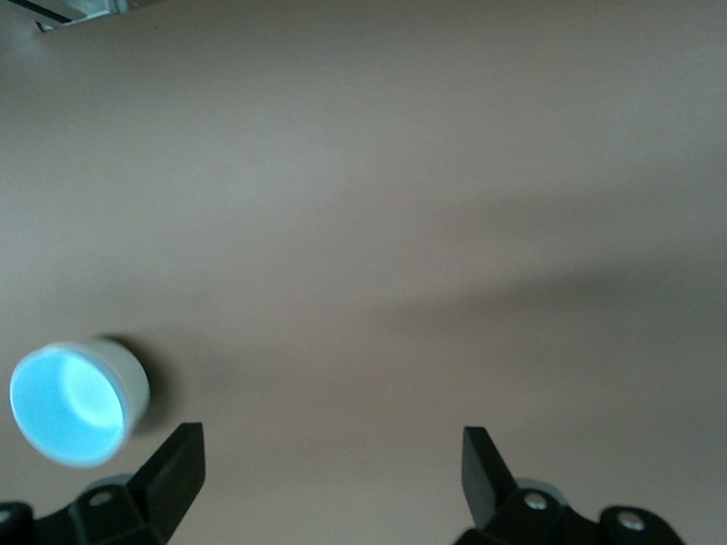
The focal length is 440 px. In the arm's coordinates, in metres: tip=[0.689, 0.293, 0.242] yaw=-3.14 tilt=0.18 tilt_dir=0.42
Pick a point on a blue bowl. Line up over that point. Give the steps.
Blue bowl: pixel (67, 405)
Going straight down, the gripper lands at: (394, 290)
Offset right in the image ≈ -0.341 m
Offset up in the image ≈ -0.128 m
Image right, in the arm's axes = (cos(yaw), sin(yaw)) = (cos(-3.14), sin(-3.14)) = (-1.000, -0.002)
Image up, in the arm's axes = (-sin(yaw), cos(yaw)) = (0.002, -1.000)
Move = offset right * image right + offset up * image up = -0.341 * (-1.000, -0.002) + (-0.128) * (0.002, -1.000) = (0.341, 0.129) m
Target = tip + move = (0.689, 0.293) + (0.341, 0.129) = (1.030, 0.422) m
Length of the move = sqrt(0.341^2 + 0.129^2) = 0.365 m
Lined up before moving (within 0.02 m)? 0.365 >= 0.02, so no
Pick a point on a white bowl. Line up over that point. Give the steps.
White bowl: pixel (134, 387)
Going straight down, the gripper lands at: (394, 290)
Offset right in the image ≈ -0.261 m
Offset up in the image ≈ -0.104 m
Image right, in the arm's axes = (cos(yaw), sin(yaw)) = (cos(-3.14), sin(-3.14)) = (-1.000, -0.002)
Image up, in the arm's axes = (-sin(yaw), cos(yaw)) = (0.002, -1.000)
Move = offset right * image right + offset up * image up = -0.261 * (-1.000, -0.002) + (-0.104) * (0.002, -1.000) = (0.261, 0.105) m
Target = tip + move = (0.689, 0.293) + (0.261, 0.105) = (0.950, 0.398) m
Length of the move = sqrt(0.261^2 + 0.105^2) = 0.281 m
Lined up before moving (within 0.02 m)? 0.281 >= 0.02, so no
